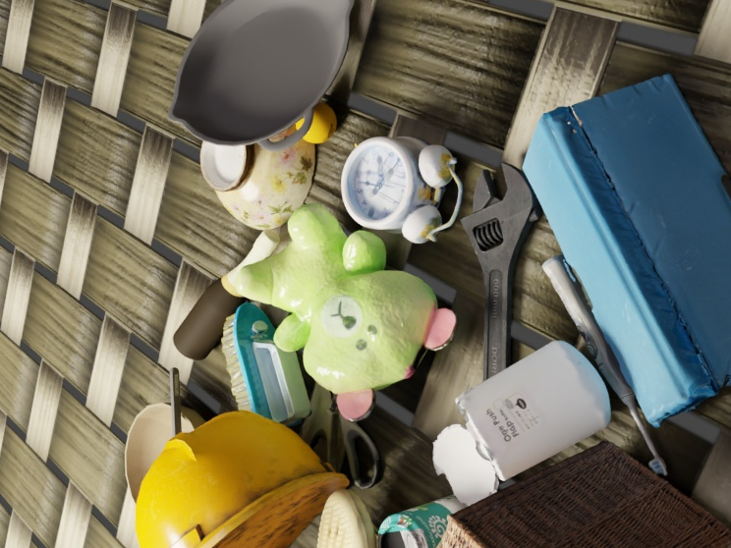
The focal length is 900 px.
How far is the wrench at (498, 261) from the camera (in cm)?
76.0
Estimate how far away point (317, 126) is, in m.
0.855
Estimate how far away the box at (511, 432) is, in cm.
71.7
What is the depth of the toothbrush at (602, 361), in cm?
69.1
